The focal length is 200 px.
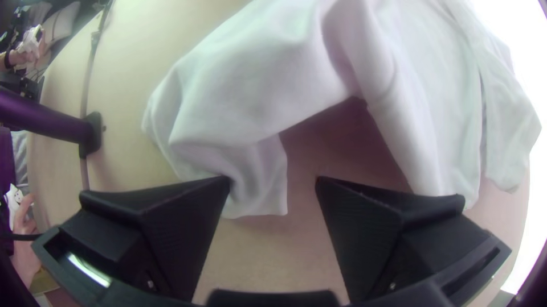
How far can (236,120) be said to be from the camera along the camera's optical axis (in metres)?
0.09

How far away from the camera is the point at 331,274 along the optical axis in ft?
0.40

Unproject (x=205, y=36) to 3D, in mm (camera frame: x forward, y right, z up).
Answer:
(167, -67, 92)

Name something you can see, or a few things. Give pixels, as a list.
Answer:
- shirt [244,103]

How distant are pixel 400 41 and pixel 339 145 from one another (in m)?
0.13

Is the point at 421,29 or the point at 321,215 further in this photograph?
the point at 421,29

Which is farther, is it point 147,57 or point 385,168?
point 147,57

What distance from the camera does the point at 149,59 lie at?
16.5 centimetres

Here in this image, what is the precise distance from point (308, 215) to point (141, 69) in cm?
21.0

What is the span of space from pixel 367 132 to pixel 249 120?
10.0 cm

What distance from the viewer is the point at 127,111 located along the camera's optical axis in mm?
155

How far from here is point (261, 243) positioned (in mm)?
130

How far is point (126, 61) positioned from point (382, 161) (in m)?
0.28

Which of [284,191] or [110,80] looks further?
[110,80]

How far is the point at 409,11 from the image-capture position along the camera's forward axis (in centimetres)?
16.4

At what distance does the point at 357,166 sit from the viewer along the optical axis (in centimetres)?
13.8

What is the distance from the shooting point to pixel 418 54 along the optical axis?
151 millimetres

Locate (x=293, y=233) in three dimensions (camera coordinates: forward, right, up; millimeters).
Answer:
(131, 14, -77)
